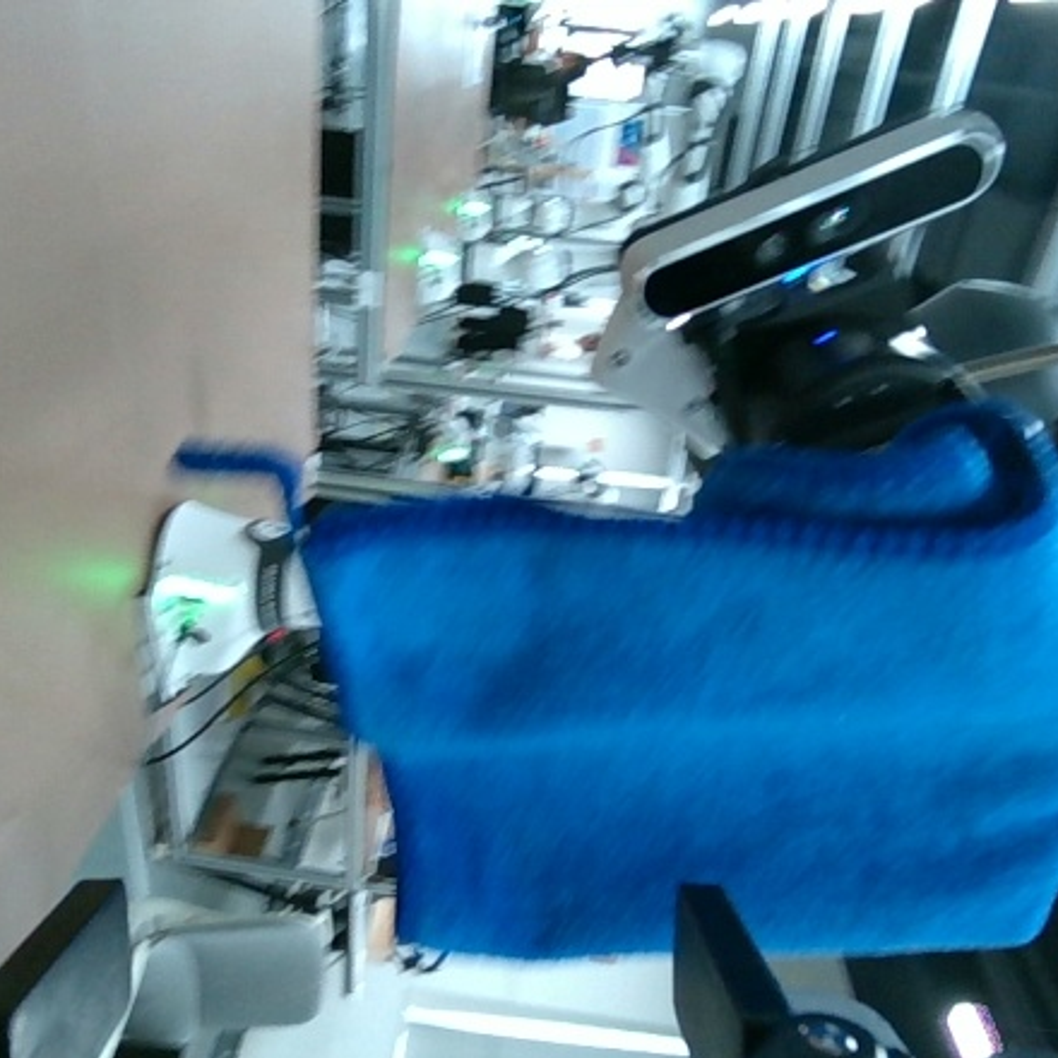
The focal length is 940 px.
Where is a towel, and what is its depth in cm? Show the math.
Position in the image: (722, 698)
Endpoints: (694, 509), (766, 950)
Size in pixels = sqrt((766 - 694)**2 + (950 - 509)**2) = 447 px
True size ~ 10.2 cm
Depth = focal length * true size / size in pixels = 940 * 10.2 / 447 = 21.4 cm
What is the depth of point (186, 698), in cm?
116.0
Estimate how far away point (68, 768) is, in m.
0.871
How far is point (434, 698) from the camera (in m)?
0.203
